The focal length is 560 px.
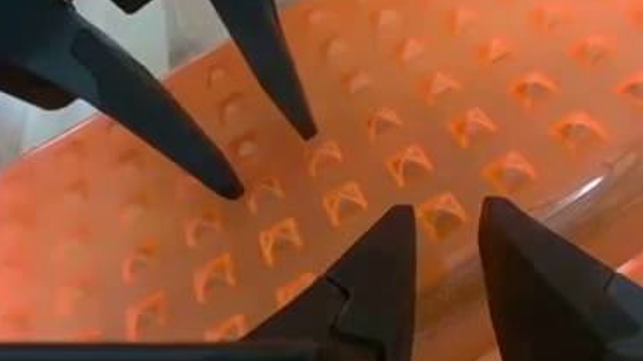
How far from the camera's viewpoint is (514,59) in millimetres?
136

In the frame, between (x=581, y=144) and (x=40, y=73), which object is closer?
(x=581, y=144)

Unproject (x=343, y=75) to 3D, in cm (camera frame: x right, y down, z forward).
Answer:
(0.6, -3.0, 15.8)

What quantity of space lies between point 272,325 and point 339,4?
5.21 inches

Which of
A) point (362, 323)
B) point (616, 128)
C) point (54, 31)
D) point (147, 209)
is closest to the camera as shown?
point (362, 323)

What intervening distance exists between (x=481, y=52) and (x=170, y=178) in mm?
92

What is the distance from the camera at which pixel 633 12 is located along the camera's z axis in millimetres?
128

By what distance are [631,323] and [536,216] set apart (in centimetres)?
5.7

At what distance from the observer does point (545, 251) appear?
0.266 ft

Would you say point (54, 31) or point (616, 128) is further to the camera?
point (54, 31)

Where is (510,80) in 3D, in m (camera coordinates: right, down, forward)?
(0.047, -0.025, 0.134)

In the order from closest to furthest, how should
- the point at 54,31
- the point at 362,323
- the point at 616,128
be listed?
the point at 362,323 < the point at 616,128 < the point at 54,31

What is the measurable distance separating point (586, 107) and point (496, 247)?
5.0 cm

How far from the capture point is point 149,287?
0.147 m

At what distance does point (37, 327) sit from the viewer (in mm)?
148

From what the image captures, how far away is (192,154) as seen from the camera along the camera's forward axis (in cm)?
14.5

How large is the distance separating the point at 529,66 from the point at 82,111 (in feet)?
0.678

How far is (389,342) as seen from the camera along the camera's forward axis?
6.5 cm

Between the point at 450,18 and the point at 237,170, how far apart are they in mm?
73

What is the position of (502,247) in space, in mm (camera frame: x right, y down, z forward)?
(30, 11, 90)

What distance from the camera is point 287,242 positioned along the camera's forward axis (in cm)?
13.9

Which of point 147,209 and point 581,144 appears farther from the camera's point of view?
point 147,209

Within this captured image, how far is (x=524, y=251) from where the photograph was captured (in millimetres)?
82
